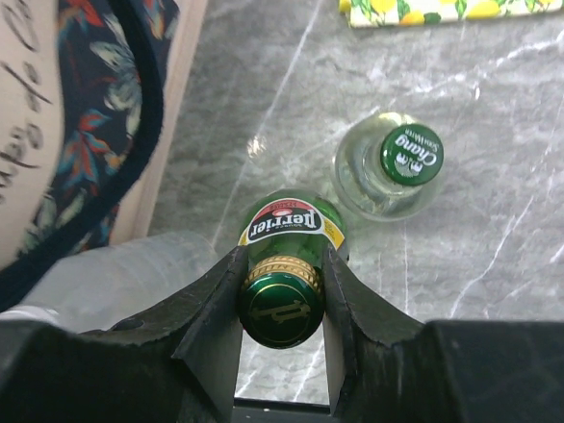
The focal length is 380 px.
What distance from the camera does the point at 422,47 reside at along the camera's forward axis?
0.316 meters

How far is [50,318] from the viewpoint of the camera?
15.3cm

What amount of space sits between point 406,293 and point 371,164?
0.189 m

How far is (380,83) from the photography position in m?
0.321

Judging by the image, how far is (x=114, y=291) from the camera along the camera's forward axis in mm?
186

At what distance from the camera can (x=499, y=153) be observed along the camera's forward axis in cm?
31.2

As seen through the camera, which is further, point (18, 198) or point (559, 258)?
point (559, 258)

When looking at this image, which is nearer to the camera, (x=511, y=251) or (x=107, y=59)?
(x=107, y=59)

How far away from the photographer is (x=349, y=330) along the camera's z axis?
0.033 meters

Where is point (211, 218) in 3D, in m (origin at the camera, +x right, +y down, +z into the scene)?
(-0.063, 0.006, 0.341)

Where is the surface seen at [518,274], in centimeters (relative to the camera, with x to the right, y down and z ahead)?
(20.2, 5.4, 31.4)

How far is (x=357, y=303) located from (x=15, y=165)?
16.5 centimetres

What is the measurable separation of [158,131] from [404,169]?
0.490 feet

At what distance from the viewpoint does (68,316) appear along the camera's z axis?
0.163m

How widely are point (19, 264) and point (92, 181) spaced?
64mm

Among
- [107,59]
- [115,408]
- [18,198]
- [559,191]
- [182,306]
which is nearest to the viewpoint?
[115,408]

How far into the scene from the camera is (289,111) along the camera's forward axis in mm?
330

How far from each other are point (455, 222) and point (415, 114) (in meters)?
0.099

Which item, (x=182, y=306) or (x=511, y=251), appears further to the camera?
(x=511, y=251)

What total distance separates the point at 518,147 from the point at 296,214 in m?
0.240

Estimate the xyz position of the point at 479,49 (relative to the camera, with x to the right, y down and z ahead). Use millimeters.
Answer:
(168, -137, 310)

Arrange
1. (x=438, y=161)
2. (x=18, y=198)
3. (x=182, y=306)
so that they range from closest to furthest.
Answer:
(x=182, y=306), (x=438, y=161), (x=18, y=198)

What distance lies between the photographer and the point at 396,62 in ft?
1.045
